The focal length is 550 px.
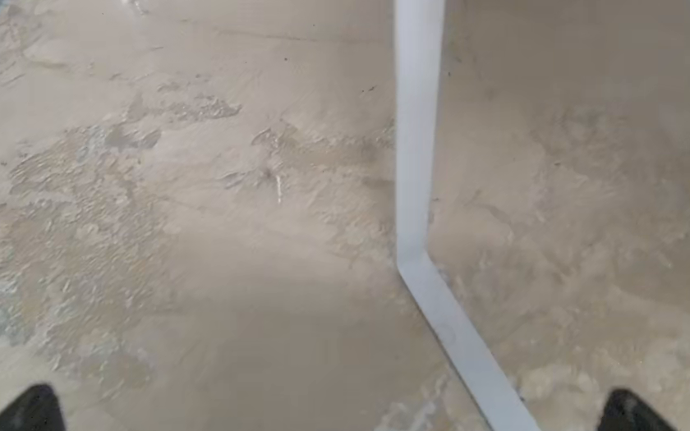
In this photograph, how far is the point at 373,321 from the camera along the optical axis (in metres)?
0.196

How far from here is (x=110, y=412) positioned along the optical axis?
0.191 meters

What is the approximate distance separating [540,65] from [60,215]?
212mm

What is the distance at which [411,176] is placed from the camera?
0.152 m

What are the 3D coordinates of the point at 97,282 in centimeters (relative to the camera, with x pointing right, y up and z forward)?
(-9.2, -2.1, 21.2)

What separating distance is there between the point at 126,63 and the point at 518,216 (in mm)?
194

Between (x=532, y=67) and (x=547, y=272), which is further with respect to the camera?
(x=532, y=67)

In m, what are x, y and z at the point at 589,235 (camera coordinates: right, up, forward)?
(0.086, -0.005, 0.202)

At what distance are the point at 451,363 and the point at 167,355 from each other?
3.70 inches

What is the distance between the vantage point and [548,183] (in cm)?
21.2

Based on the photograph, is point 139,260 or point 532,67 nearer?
point 139,260

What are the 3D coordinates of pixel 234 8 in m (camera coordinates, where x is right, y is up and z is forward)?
(-0.059, 0.102, 0.276)

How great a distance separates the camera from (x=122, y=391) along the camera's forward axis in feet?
0.634

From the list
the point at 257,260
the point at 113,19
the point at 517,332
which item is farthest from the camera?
the point at 113,19

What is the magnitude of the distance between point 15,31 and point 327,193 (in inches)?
7.84

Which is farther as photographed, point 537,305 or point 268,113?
point 268,113

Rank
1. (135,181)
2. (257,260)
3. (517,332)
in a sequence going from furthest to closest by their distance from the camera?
1. (135,181)
2. (257,260)
3. (517,332)

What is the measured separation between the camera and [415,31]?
10.5 centimetres

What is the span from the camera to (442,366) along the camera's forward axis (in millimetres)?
187

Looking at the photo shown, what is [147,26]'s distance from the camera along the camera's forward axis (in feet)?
0.901

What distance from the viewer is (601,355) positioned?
0.185 metres

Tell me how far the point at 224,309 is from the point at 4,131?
0.141 meters

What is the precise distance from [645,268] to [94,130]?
0.744ft
